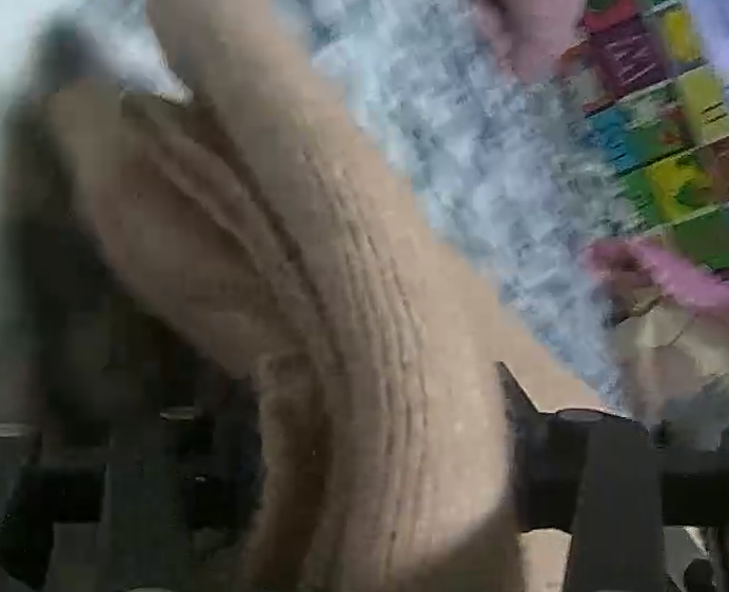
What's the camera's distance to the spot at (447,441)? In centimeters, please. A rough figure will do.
10
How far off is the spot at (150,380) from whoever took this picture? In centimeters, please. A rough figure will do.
23
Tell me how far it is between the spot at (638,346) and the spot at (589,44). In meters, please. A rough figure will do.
0.83
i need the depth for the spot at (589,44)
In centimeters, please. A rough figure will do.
173
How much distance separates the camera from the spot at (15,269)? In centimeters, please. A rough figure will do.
20
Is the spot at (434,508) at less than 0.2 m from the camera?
yes
